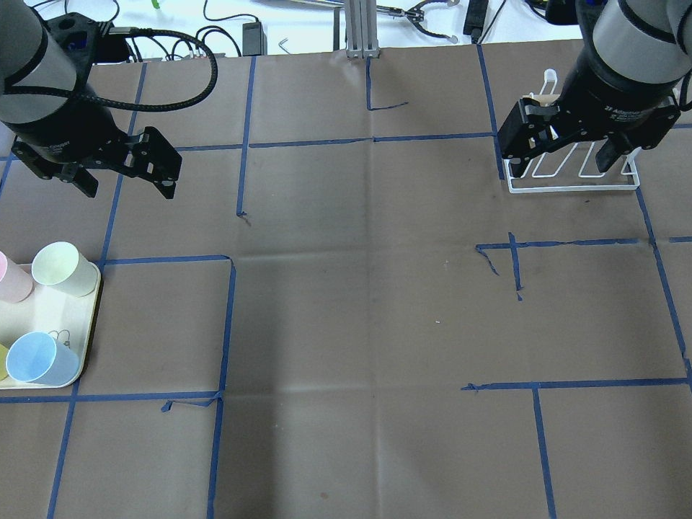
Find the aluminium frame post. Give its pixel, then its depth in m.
(360, 16), 0.975 m
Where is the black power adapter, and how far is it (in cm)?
(255, 41), 119.4 cm
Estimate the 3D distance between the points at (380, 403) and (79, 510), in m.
0.467
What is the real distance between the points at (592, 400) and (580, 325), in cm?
11.6
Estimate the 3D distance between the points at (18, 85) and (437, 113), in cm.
76.6
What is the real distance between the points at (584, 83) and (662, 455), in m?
0.599
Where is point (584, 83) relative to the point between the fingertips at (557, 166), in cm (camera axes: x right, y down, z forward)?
-3.5, -3.8, -14.5
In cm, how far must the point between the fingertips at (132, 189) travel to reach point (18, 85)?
21.3
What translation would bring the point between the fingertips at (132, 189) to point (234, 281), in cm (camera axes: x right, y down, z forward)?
4.2, 11.8, 30.1
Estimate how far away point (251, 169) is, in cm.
97.4
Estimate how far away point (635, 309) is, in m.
0.819
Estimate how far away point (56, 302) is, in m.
0.873
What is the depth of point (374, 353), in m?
0.807
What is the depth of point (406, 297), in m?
0.844
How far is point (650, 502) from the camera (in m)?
0.703
